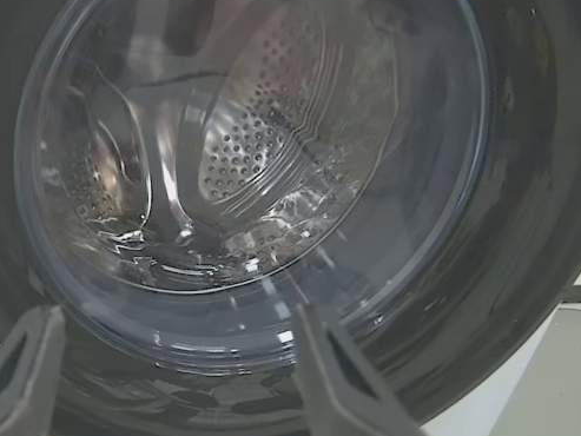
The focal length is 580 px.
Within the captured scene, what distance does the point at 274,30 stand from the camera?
1.136 feet

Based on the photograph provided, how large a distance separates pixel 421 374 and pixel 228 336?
149 millimetres

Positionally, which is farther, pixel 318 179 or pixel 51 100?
pixel 318 179

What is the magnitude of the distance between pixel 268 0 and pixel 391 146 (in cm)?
13.7

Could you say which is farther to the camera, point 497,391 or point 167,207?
point 497,391

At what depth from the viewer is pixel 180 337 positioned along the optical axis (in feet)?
1.273

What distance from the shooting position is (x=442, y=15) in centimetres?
35.6

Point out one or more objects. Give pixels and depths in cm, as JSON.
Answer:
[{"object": "door", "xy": [248, 127], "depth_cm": 37.7}]

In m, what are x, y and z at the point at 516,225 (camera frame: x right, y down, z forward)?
(0.152, 0.006, 0.423)

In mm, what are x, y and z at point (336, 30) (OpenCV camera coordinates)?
(26, -114, 359)

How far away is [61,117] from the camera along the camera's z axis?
310 millimetres

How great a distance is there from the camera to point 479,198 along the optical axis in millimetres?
418

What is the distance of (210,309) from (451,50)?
229 millimetres

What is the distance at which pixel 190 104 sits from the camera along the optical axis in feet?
1.158

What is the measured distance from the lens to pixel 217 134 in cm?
37.1

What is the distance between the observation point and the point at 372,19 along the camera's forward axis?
35.8cm

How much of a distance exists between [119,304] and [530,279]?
0.952 ft
